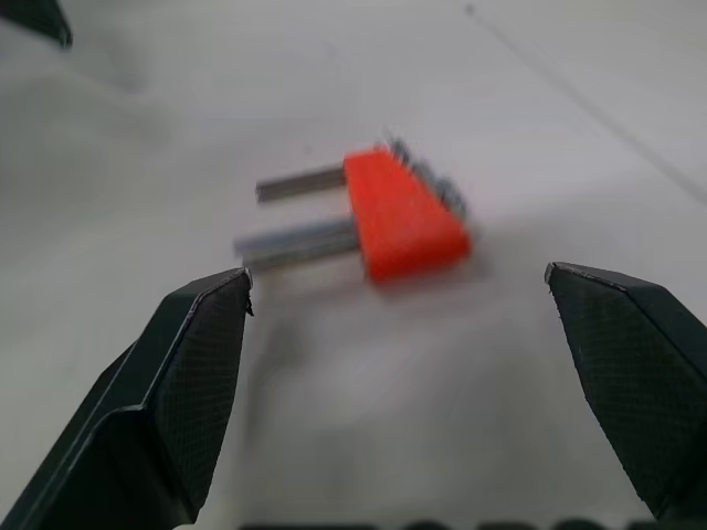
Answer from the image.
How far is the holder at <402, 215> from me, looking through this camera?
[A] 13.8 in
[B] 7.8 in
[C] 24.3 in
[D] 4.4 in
D

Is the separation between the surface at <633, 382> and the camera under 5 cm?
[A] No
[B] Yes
A

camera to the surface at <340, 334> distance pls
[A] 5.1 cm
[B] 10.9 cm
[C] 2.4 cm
B

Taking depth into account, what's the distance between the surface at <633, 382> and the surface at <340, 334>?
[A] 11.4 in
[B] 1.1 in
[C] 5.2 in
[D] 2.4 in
D

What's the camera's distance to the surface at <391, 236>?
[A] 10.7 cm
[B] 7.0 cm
A

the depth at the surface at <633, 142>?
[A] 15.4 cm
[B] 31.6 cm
A

